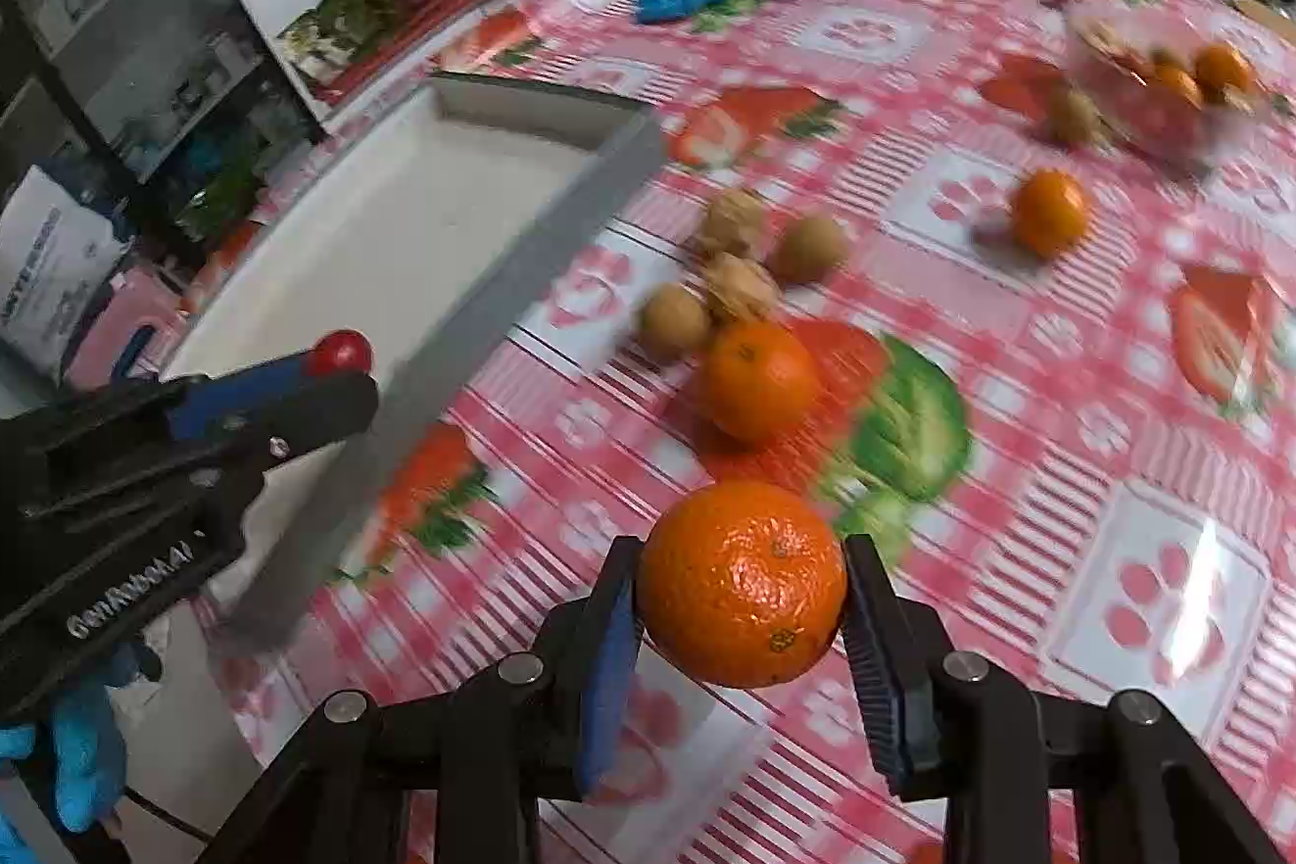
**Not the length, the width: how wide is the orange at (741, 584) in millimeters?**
36 mm

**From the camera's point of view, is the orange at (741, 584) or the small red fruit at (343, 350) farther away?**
the small red fruit

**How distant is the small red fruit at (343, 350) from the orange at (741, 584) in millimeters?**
131 mm

